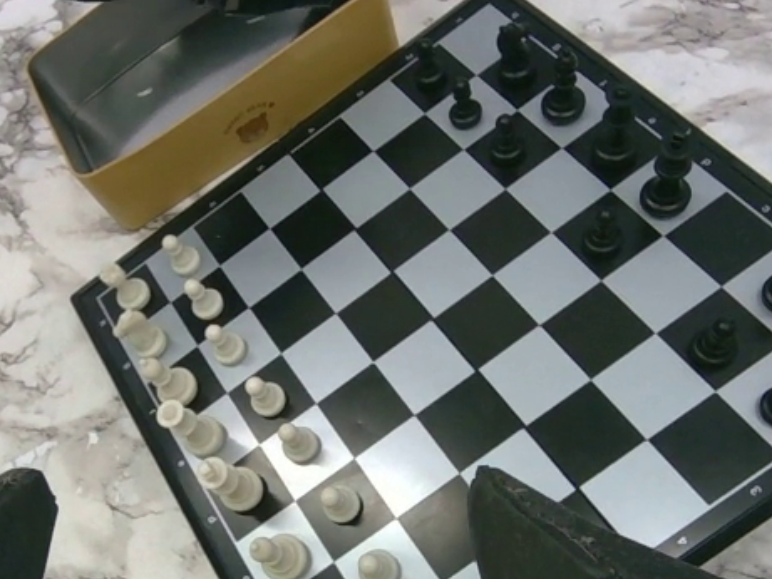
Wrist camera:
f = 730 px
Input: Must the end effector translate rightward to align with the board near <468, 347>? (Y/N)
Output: Y
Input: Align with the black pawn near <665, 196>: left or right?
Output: right
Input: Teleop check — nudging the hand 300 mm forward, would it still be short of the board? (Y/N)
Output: N
